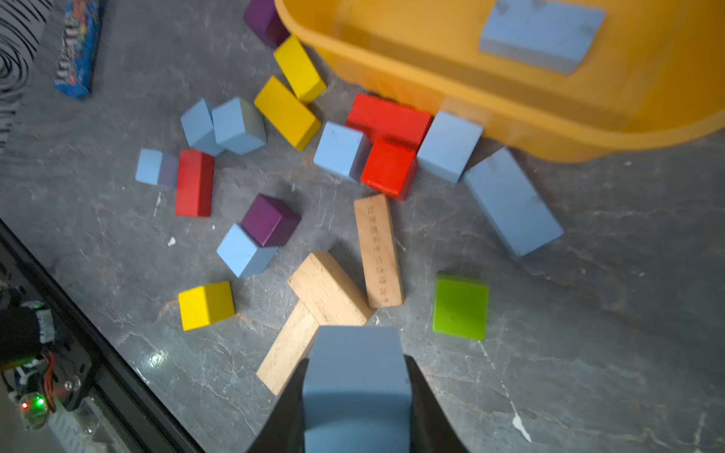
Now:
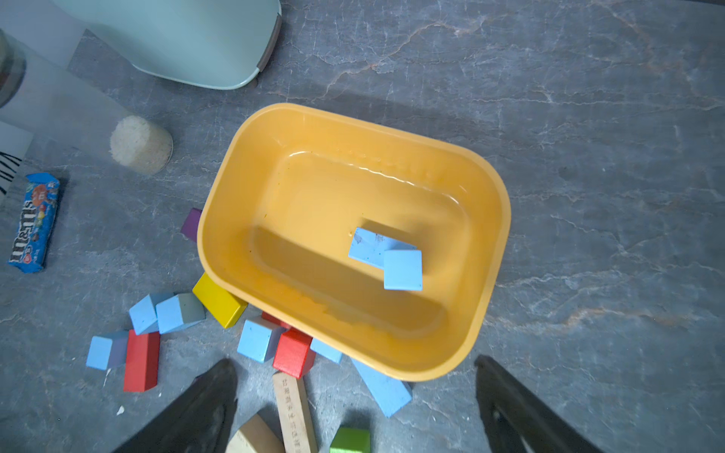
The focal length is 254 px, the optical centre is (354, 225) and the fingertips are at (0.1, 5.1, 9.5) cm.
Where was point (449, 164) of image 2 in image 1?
out of view
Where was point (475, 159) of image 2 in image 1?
out of view
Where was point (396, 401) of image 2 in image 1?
[539, 234]
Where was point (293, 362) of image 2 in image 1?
[389, 176]
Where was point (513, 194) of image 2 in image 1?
out of view
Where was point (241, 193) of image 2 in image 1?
out of view
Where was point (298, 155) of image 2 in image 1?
out of view
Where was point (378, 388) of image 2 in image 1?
[511, 216]
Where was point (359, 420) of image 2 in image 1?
[466, 266]
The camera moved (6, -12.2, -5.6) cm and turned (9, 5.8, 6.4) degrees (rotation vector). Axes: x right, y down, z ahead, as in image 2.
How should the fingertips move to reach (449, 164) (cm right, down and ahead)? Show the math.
In image 1: out of view, so can't triangulate
Depth by eye ≈ 20.6 cm
Right of the camera ≈ 7.7 cm
Down from the camera ≈ -4.6 cm
Offset = (right, down, depth) - fingertips = (7.7, -4.6, 20.6) - (0.1, 5.1, 9.5) = (7.6, -9.7, 11.1) cm
Between the fingers? no
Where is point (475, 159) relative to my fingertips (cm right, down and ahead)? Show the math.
In image 1: out of view, so can't triangulate
Depth by eye ≈ 18.7 cm
Right of the camera ≈ 8.9 cm
Down from the camera ≈ -4.5 cm
Offset = (right, down, depth) - fingertips = (8.9, -4.5, 18.7) - (0.1, 5.1, 9.5) = (8.8, -9.6, 9.2) cm
Between the fingers? no
